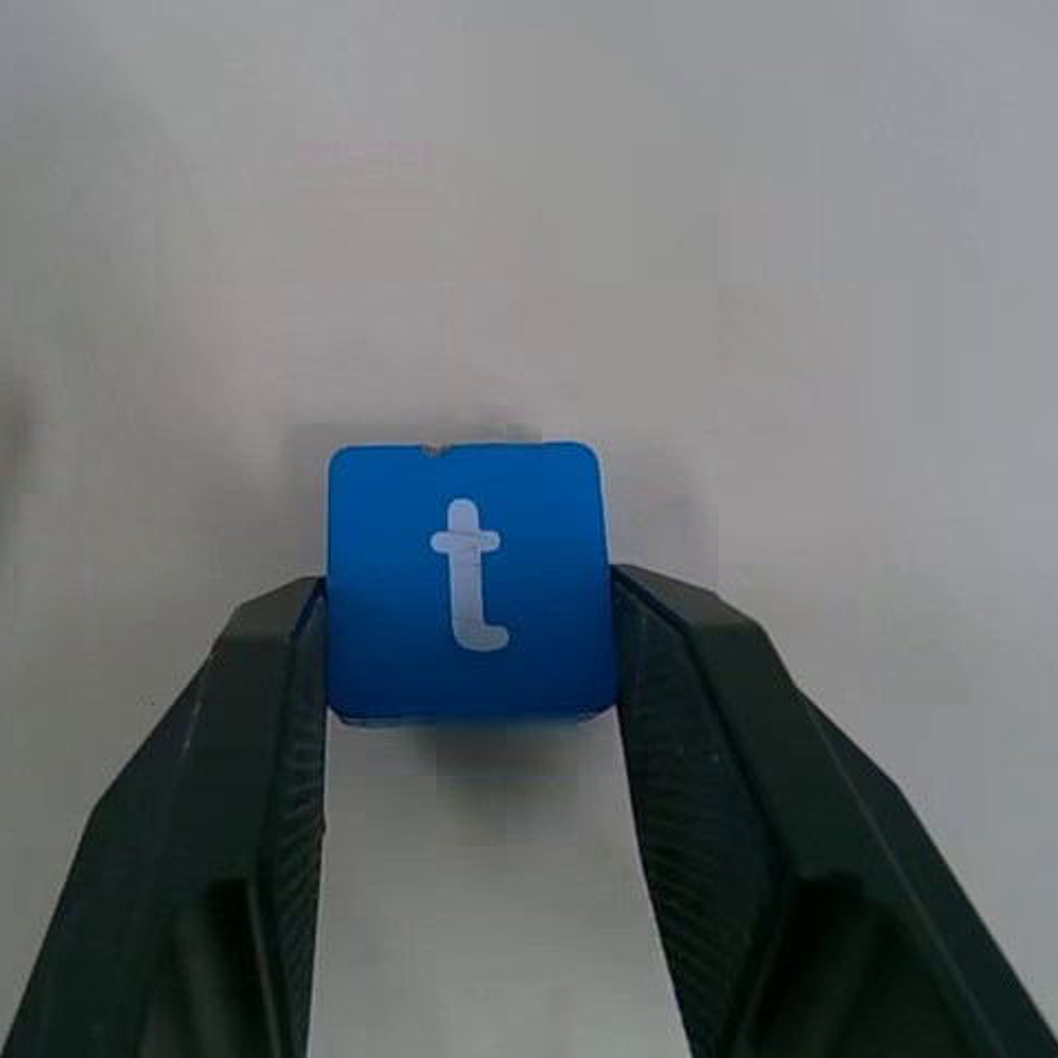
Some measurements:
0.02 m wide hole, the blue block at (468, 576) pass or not Nope
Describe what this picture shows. A dark two-fingered gripper holds a blue block marked with a white lowercase letter "t" in front of a plain, pale grey background.
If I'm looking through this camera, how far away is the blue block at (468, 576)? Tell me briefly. 0.098 m.
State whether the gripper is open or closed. The gripper is closed on a blue block, with its fingers held apart by the block.
